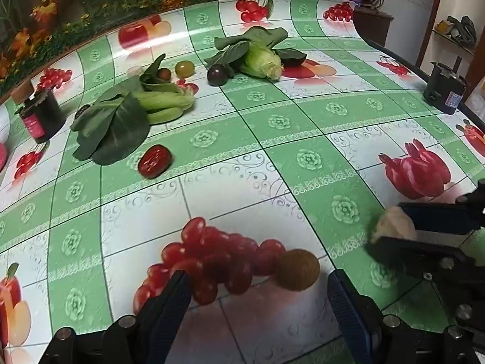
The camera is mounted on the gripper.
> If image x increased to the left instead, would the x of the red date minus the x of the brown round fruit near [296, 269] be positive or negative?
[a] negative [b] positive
[b]
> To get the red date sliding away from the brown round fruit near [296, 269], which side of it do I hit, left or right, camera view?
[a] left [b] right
[b]
